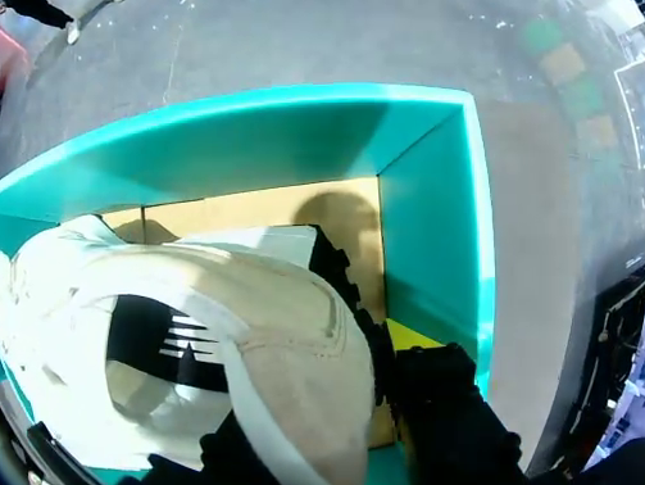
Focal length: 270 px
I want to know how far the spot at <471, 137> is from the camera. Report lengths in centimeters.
8
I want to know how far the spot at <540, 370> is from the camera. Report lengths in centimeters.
25
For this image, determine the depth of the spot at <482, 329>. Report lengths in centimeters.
9
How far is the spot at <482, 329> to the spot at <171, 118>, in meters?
0.14
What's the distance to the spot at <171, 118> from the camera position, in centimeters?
8
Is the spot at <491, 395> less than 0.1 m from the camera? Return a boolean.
false
